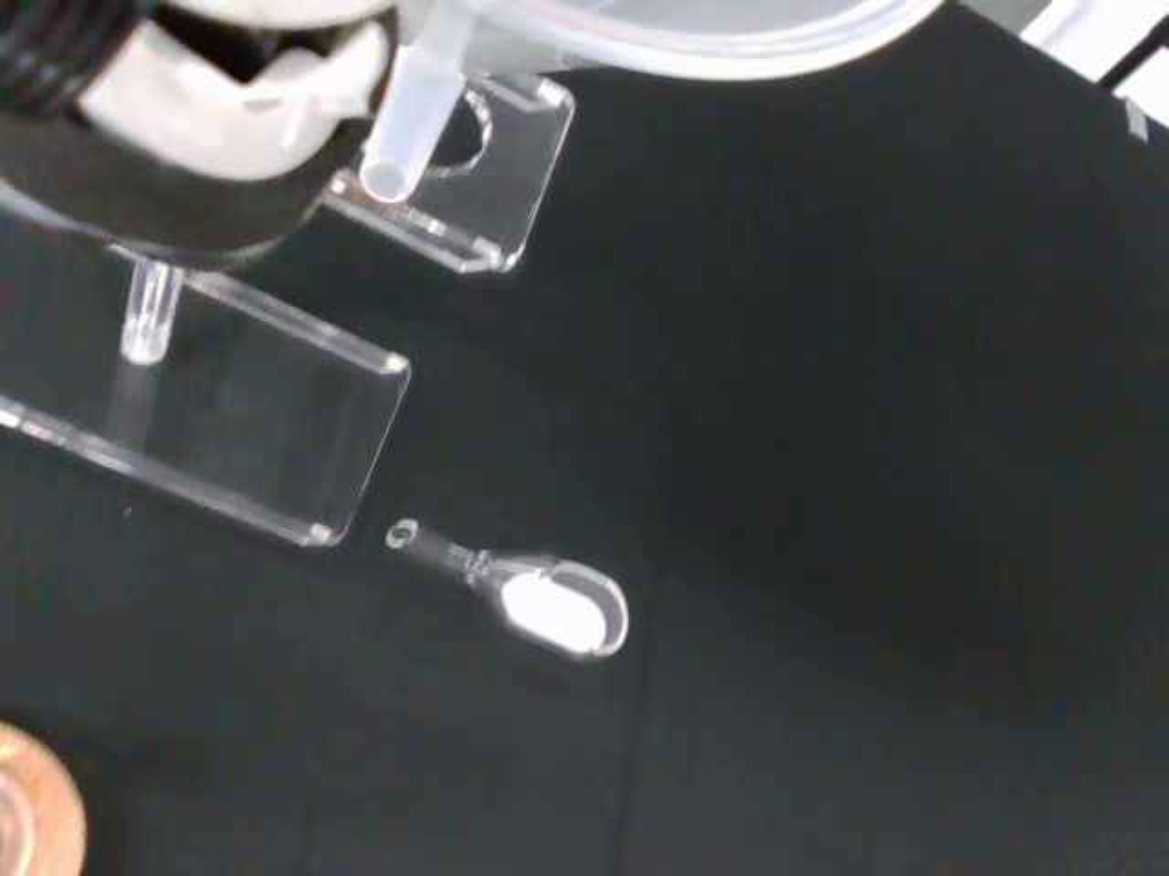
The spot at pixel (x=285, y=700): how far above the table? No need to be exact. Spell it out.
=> Zero millimetres.
